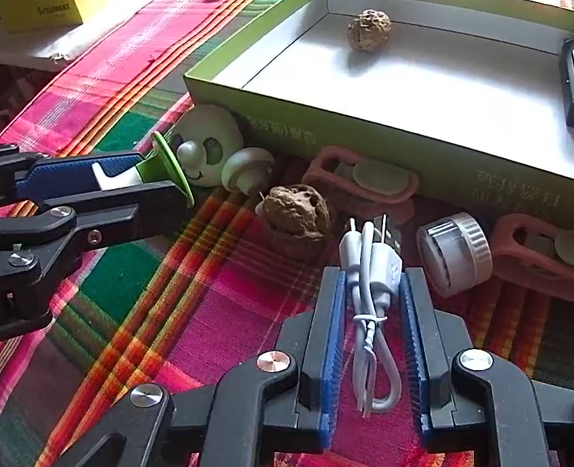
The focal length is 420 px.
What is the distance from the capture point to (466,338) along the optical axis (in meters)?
0.09

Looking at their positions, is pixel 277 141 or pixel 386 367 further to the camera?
pixel 277 141

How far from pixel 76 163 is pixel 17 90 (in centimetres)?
77.7

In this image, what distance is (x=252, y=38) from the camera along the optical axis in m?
0.23

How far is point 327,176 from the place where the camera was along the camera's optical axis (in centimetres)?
16.6

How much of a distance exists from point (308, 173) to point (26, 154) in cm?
12.3

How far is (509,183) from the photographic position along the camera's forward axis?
13.3cm

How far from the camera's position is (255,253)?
7.04 inches

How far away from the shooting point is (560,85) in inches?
7.45

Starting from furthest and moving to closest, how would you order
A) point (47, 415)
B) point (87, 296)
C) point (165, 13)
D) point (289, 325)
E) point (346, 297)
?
point (165, 13)
point (87, 296)
point (47, 415)
point (346, 297)
point (289, 325)

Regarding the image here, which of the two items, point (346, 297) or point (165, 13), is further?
point (165, 13)

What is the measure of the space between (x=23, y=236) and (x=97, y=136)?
0.18 meters

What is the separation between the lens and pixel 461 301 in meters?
0.14

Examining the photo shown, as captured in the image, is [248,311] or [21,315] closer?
[21,315]

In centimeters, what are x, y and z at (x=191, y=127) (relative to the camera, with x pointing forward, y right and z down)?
(19.8, -4.8, -5.1)

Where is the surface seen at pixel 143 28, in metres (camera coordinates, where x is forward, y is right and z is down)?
(0.356, -0.149, -0.191)

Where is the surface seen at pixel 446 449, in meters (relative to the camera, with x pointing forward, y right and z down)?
(0.068, 0.028, 0.042)

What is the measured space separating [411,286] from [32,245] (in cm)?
10.5

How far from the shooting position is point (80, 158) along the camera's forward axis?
15.5cm

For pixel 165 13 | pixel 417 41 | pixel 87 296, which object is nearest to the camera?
pixel 87 296

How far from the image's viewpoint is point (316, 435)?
0.235 feet

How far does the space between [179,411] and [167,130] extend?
20.1 centimetres

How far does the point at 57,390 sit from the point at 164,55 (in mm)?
257
